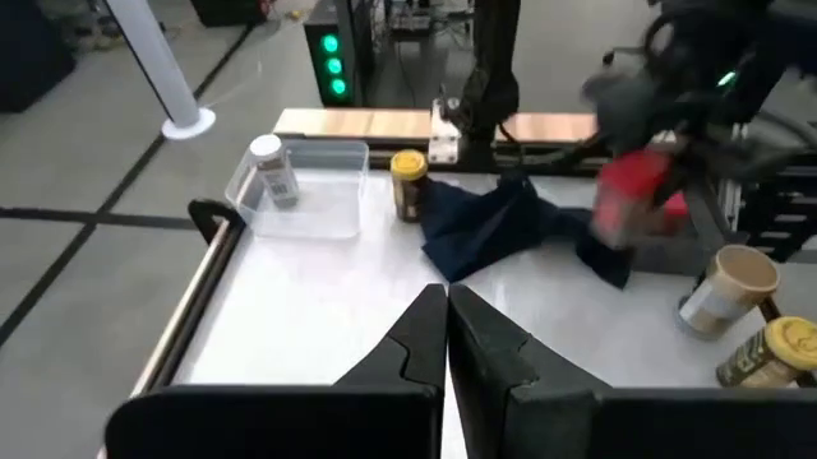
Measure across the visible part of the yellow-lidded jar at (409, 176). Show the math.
Actual size ≈ 10.9 cm
Opposite edges: (409, 151), (409, 221)
Size in pixels = 221 - 151 = 70 px
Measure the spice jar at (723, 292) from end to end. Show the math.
Actual size ≈ 11.9 cm
Opposite edges: (688, 329), (763, 253)
Size in pixels = sqrt((763 - 688)^2 + (329 - 253)^2) = 107 px
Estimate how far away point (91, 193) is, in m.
2.001
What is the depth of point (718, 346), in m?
0.489
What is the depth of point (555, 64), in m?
2.466
